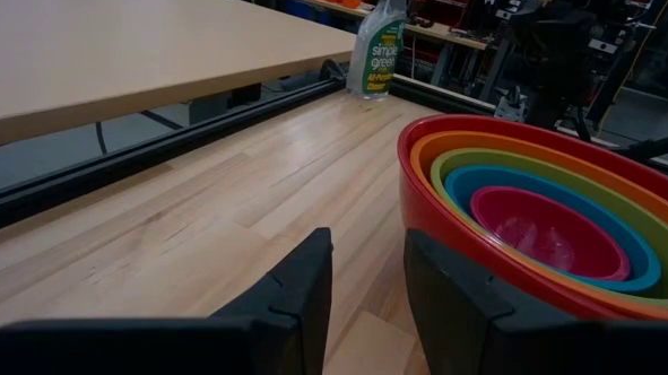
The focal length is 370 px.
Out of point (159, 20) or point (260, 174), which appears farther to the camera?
point (159, 20)

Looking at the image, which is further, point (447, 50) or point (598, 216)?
point (447, 50)

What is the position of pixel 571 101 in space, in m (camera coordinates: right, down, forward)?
(0.397, -0.145, 0.596)

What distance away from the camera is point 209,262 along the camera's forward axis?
0.277 m

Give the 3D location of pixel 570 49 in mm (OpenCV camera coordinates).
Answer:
(303, -178, 456)

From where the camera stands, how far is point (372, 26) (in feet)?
2.047

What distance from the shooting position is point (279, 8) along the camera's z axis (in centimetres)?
275.0

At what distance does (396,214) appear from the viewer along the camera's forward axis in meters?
0.373

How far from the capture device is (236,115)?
1.569 ft

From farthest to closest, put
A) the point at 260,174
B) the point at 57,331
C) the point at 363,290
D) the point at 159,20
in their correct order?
the point at 159,20
the point at 260,174
the point at 363,290
the point at 57,331

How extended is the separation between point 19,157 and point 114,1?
0.622m

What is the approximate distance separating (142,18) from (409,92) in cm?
54.5

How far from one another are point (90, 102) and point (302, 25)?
70.8cm

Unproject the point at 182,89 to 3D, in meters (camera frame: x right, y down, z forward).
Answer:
(-0.198, -0.128, 0.482)

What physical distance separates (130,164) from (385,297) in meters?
0.269

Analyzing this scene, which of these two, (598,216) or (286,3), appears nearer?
(598,216)

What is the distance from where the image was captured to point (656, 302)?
0.180m

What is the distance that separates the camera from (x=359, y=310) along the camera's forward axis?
26.2 centimetres

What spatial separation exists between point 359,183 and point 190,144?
7.71 inches

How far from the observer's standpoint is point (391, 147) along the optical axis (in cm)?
51.6

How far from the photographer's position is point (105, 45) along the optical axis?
546 millimetres

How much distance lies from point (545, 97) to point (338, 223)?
497 millimetres

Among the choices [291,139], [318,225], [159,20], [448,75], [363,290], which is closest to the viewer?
[363,290]
